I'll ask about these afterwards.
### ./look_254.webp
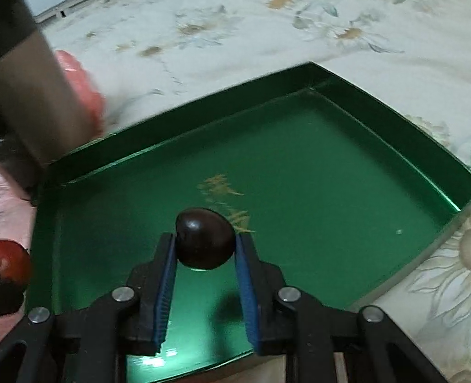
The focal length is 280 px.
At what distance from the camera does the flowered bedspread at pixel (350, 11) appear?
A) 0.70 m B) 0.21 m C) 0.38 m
C
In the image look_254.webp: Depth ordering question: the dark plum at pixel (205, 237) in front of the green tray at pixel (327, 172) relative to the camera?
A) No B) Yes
B
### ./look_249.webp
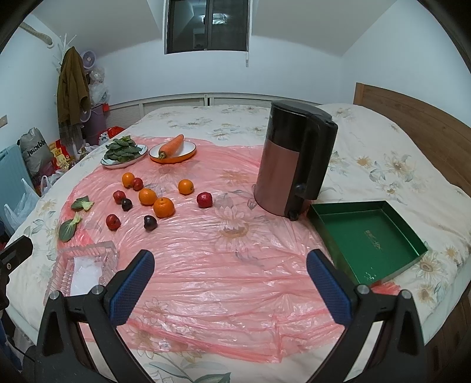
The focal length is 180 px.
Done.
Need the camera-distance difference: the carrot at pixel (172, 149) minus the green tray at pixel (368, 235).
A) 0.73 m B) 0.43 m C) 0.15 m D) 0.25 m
D
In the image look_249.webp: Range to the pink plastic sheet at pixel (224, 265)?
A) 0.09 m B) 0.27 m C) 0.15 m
B
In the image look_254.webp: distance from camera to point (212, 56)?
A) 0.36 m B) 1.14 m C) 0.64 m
A
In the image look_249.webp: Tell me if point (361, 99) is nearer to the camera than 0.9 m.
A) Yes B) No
B
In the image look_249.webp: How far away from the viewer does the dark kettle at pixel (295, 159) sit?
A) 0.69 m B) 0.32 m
B
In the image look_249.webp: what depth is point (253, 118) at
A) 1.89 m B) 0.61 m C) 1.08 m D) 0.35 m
C
